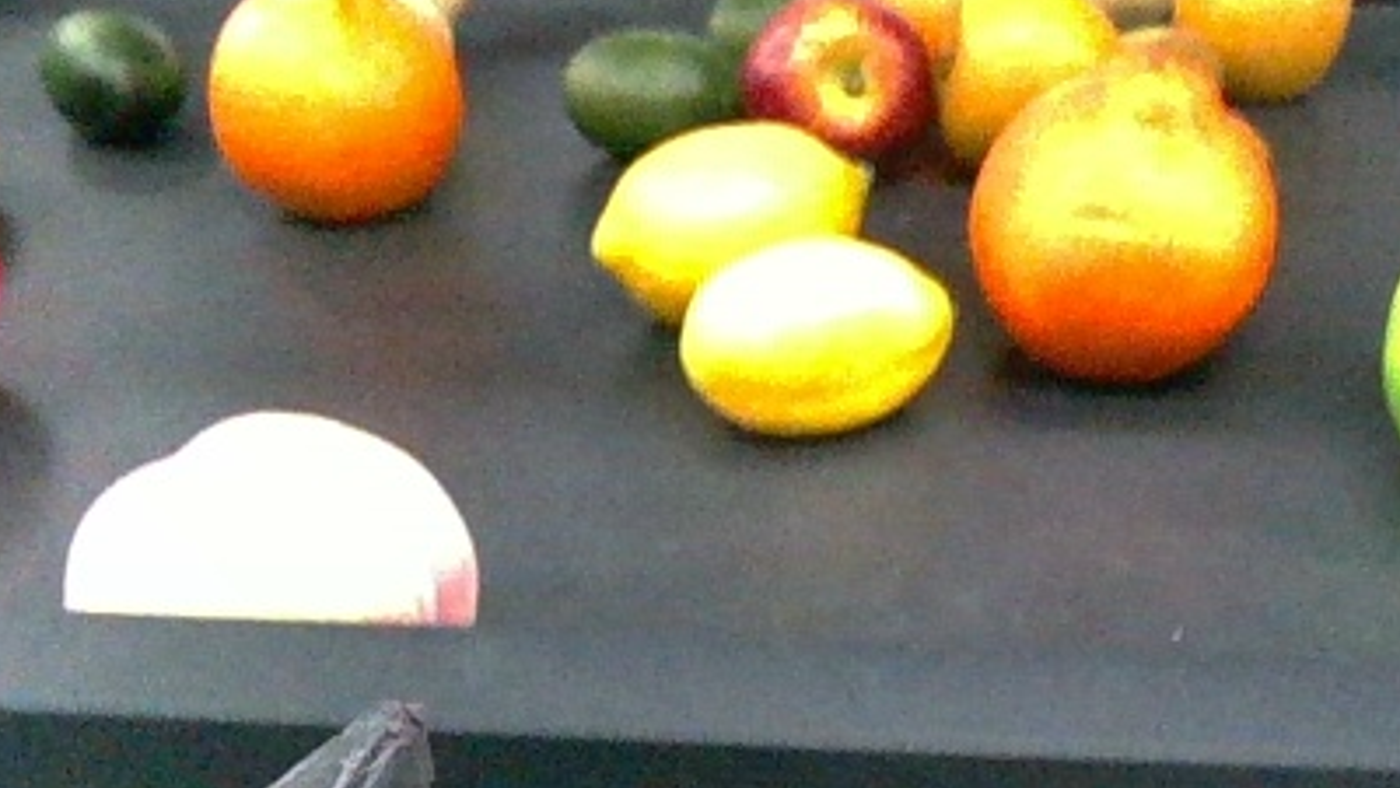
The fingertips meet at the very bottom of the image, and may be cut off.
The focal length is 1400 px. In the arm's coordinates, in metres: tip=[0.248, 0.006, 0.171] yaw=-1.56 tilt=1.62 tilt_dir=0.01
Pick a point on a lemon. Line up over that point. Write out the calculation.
Lemon: pixel (820, 334)
Where the gripper would land: below the image
Gap right in the image ≈ -0.028 m
Gap up in the image ≈ 0.286 m
Image right, in the arm's axes = (cos(yaw), sin(yaw)) = (cos(-1.56), sin(-1.56)) = (0.011, -1.000)
Image up, in the arm's axes = (-sin(yaw), cos(yaw)) = (1.000, 0.011)
Move = gap right × image right + gap up × image up = -0.028 × (0.011, -1.000) + 0.286 × (1.000, 0.011) = (0.286, 0.031) m
New position = tip + move = (0.248, 0.006) + (0.286, 0.031) = (0.534, 0.037) m
Length of the move = √(0.286² + 0.031²) = 0.288 m
Lined up to begin with (within 0.02 m)? 0.288 ≥ 0.02, so no
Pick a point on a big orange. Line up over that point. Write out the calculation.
Big orange: pixel (1118, 222)
Where the gripper would land: below the image
Gap right in the image ≈ 0.057 m
Gap up in the image ≈ 0.304 m
Image right, in the arm's axes = (cos(yaw), sin(yaw)) = (cos(-1.56), sin(-1.56)) = (0.011, -1.000)
Image up, in the arm's axes = (-sin(yaw), cos(yaw)) = (1.000, 0.011)
Move = gap right × image right + gap up × image up = 0.057 × (0.011, -1.000) + 0.304 × (1.000, 0.011) = (0.305, -0.054) m
New position = tip + move = (0.248, 0.006) + (0.305, -0.054) = (0.553, -0.048) m
Length of the move = √(0.305² + (-0.054)²) = 0.310 m
Lined up to begin with (within 0.02 m)? 0.310 ≥ 0.02, so no
